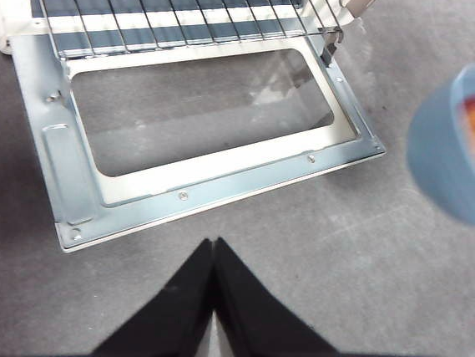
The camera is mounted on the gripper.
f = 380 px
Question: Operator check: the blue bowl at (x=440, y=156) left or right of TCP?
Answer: right

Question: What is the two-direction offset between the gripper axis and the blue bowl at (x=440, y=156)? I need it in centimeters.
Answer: 16 right and 3 down

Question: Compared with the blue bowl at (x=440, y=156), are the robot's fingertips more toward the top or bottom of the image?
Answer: bottom

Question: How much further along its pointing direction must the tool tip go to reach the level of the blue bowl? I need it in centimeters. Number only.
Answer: 16

